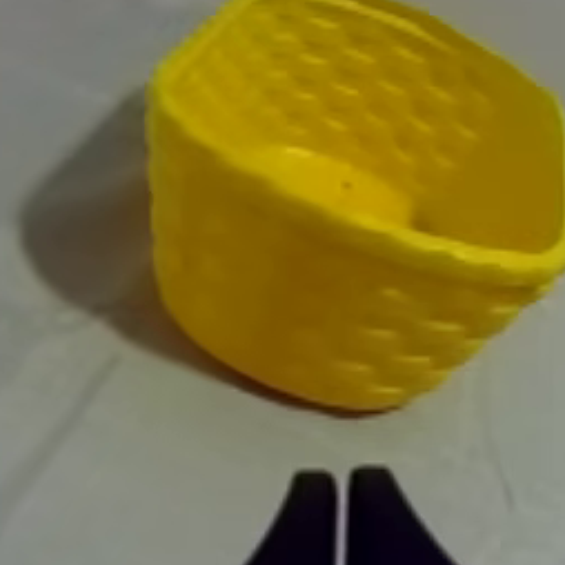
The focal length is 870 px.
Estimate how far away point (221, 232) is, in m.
0.35
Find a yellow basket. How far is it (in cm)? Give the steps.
Position in the image: (303, 270)
Edge pixels: (152, 87), (523, 303)
Size in the image = √((523 − 152)² + (303 − 87)²) = 429 px
Real size ≈ 17.9 cm
Depth = focal length × real size ÷ size in the image = 870 × 17.9 ÷ 429 = 36.3 cm
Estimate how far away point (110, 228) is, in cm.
44.9
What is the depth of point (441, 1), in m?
0.65
